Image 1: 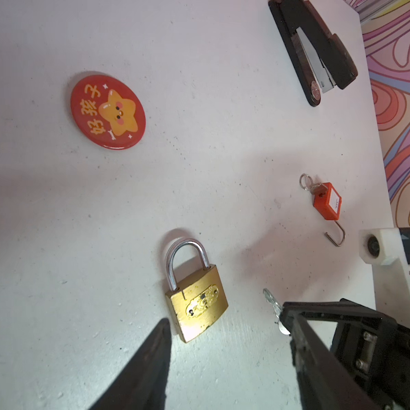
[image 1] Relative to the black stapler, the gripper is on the left.
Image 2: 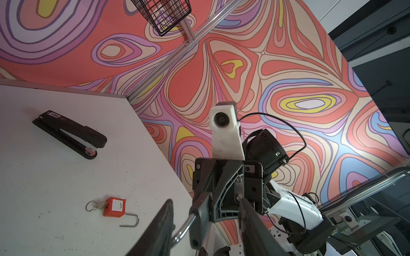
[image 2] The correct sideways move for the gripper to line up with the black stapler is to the left.
